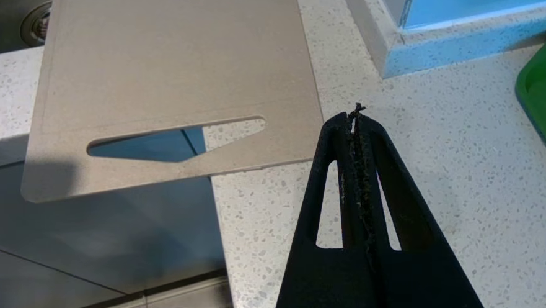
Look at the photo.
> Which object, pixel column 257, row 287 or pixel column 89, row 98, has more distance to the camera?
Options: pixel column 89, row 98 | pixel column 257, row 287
pixel column 89, row 98
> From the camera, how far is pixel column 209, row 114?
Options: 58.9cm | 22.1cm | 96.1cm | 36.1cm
36.1cm
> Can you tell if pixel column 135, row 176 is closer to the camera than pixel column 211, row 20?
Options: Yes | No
Yes
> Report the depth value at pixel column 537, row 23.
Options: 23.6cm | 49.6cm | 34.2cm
34.2cm
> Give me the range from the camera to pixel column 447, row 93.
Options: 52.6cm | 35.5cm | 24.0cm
35.5cm
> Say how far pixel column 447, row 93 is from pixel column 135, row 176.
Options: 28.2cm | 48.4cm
28.2cm
